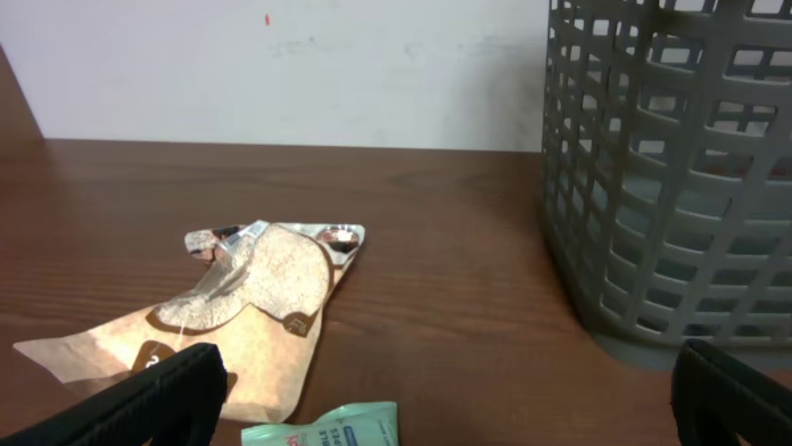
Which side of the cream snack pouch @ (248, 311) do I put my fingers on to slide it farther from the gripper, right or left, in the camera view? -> right
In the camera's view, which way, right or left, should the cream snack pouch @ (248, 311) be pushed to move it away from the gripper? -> left
